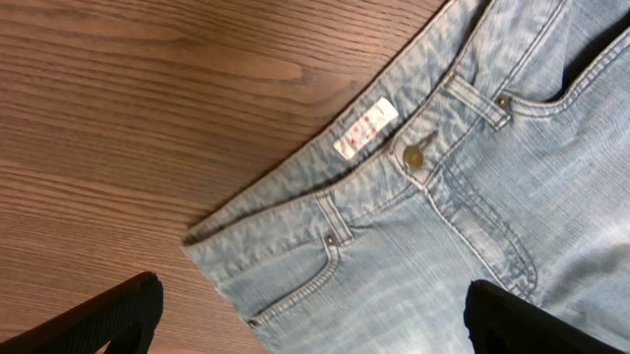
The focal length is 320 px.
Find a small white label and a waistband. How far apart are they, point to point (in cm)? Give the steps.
Small white label: at (381, 112), depth ~ 23.9 cm
Waistband: at (320, 192), depth ~ 25.9 cm
Difference across the image ~ 7.5 cm
Depth difference = 25.9 - 23.9 = 2.0 cm
Straight-line distance = sqrt(difference across the image**2 + depth difference**2) = sqrt(7.5**2 + 2.0**2) = 7.8 cm
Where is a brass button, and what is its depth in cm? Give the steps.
Location: (411, 155)
Edge pixels: (412, 146), (412, 170)
Size in pixels = 170 - 146 = 24 px
Real size ~ 2.0 cm
Distance from the camera = focal length * real size / size in pixels = 320 * 2.0 / 24 = 26.7 cm
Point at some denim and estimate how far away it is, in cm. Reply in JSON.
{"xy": [345, 252], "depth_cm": 27.9}
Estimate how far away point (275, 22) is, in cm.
21.5
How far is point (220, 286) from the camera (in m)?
0.287
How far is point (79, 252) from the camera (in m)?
0.269
